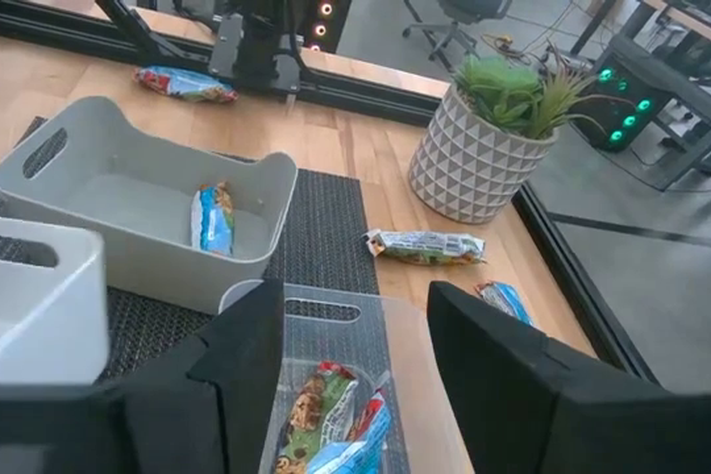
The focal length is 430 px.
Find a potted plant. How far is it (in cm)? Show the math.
Location: (503, 111)
Edges: (453, 82), (535, 168)
Size in the image = √((535 - 453)² + (168 - 82)²) = 119 px
True size ≈ 13.0 cm
Distance = focal length × true size / size in the image = 430 × 13.0 / 119 = 47.0 cm
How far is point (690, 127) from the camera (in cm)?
292.1
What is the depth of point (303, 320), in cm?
30.4
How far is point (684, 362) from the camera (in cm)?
176.5
